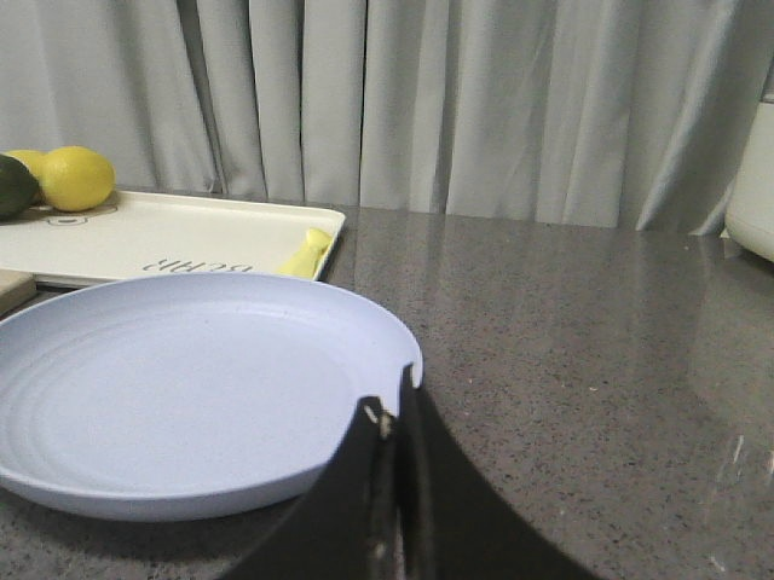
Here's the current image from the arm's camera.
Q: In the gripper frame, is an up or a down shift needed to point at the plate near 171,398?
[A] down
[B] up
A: [A]
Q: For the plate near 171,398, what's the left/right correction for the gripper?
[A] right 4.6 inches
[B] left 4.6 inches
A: [B]
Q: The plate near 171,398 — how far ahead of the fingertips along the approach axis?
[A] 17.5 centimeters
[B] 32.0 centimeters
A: [A]
